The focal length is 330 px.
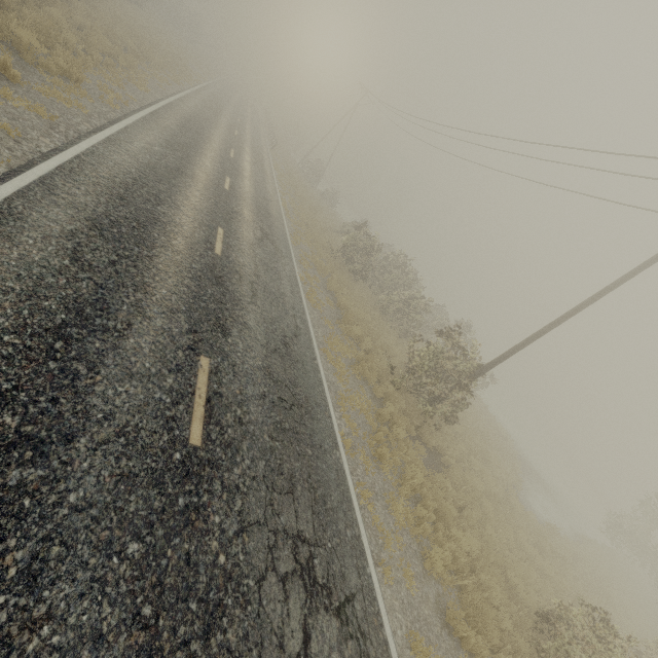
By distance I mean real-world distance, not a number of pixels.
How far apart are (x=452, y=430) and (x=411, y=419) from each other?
433 cm

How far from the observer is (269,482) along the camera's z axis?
516cm

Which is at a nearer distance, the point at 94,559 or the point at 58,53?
the point at 94,559

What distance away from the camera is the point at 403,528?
752 cm

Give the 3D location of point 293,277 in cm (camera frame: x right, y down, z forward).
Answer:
(-138, -201, 1277)

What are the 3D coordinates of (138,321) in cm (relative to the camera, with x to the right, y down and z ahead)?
(-309, -12, 533)

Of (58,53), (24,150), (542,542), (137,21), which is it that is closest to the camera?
(24,150)

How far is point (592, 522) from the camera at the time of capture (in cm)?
3334

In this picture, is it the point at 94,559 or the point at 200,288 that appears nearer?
the point at 94,559

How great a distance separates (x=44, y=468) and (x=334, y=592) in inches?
161

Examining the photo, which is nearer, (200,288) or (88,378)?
(88,378)

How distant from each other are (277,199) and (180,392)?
17243 millimetres

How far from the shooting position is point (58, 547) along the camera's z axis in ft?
9.57

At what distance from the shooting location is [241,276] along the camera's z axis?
9.18 meters

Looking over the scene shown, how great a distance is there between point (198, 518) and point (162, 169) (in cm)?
1011

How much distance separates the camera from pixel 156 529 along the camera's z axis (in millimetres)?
3566

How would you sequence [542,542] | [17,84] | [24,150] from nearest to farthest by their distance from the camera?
[24,150] < [17,84] < [542,542]

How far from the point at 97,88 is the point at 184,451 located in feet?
43.2

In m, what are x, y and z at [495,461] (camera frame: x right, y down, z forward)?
(8.65, 6.88, 17.14)

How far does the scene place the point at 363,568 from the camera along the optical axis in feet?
18.3

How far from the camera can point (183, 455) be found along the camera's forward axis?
14.3ft

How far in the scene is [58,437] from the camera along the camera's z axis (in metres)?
3.47

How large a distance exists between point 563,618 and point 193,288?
1244 cm
